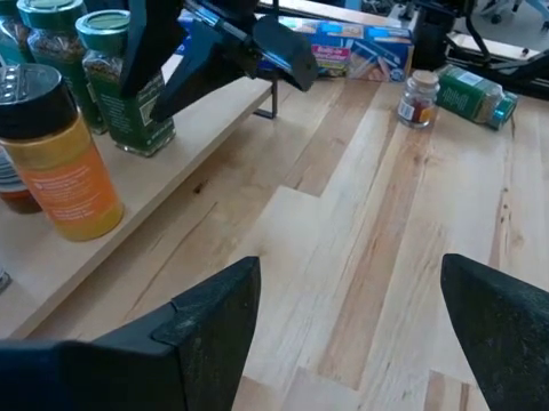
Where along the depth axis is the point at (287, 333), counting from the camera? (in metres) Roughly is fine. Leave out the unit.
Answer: 0.27
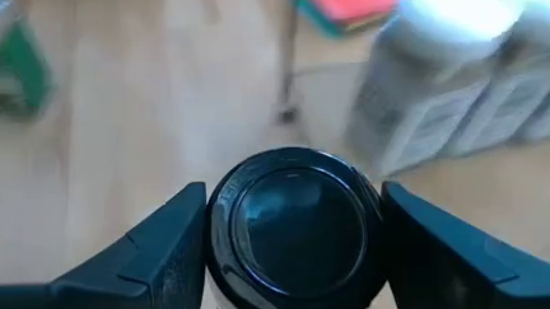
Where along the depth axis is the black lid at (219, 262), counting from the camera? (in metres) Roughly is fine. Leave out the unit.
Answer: 0.09
